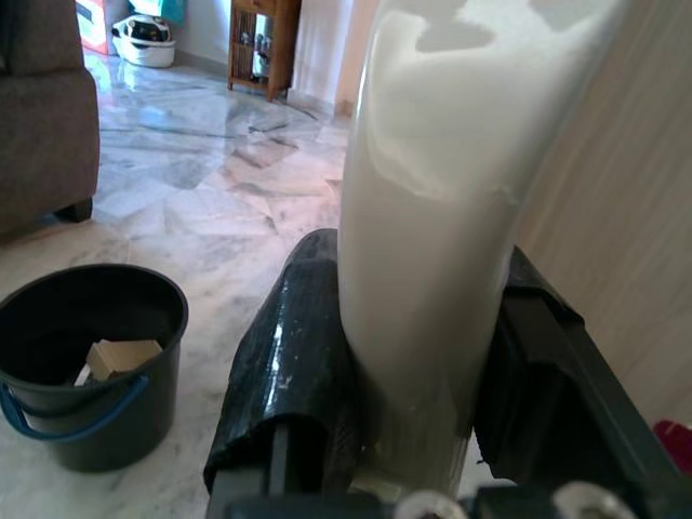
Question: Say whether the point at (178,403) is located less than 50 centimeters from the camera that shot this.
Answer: nope

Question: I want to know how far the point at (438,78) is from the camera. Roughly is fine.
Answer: 9 centimeters

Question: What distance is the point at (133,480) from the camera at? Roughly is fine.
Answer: 79 centimeters

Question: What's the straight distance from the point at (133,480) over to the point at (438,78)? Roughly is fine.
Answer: 93 centimeters

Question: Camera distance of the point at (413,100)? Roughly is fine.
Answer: 9 centimeters

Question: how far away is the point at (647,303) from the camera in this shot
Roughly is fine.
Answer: 79 centimeters

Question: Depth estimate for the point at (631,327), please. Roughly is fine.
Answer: 82 centimeters

